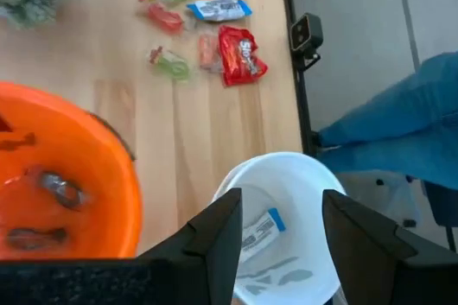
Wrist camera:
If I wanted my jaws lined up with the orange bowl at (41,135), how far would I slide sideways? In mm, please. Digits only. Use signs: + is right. -179
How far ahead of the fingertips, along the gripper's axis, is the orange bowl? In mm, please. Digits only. 110
